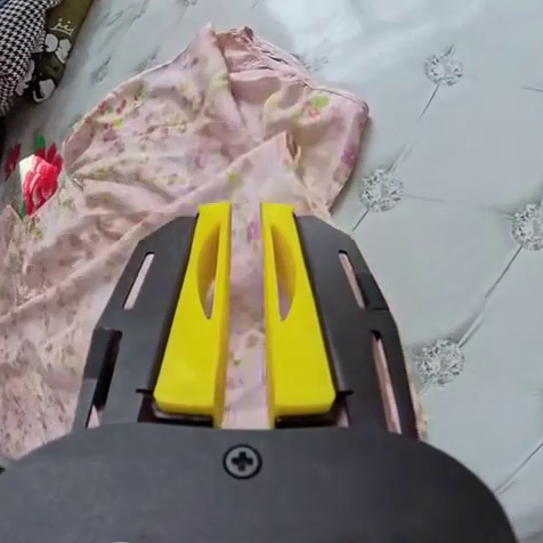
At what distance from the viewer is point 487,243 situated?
8.25 inches

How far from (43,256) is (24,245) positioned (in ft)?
0.257

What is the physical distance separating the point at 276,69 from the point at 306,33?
5.2cm

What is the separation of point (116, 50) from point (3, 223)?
0.413 metres

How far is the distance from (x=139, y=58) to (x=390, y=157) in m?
0.373

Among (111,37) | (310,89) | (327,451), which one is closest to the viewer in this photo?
(327,451)

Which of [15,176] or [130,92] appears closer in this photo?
[130,92]

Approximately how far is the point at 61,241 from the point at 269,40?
38.4cm

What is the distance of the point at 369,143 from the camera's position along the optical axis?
243 mm

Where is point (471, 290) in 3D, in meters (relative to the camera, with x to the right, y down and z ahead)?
(0.147, 0.019, 0.215)

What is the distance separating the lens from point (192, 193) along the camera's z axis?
29.3cm

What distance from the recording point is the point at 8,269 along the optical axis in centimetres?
48.0

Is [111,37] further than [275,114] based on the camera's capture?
Yes

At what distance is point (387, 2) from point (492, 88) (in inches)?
5.24

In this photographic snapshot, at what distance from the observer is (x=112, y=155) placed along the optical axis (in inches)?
14.28

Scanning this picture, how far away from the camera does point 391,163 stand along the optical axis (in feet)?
0.775

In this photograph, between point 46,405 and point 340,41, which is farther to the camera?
point 46,405

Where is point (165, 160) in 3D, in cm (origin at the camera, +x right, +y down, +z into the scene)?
(-11.7, -12.2, 32.6)

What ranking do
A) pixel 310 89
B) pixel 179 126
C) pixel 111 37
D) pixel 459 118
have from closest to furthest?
pixel 459 118
pixel 310 89
pixel 179 126
pixel 111 37

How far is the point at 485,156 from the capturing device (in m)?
0.208

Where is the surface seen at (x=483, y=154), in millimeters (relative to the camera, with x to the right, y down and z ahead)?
(166, -82, 208)

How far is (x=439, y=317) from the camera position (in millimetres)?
223

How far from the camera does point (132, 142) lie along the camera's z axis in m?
0.349
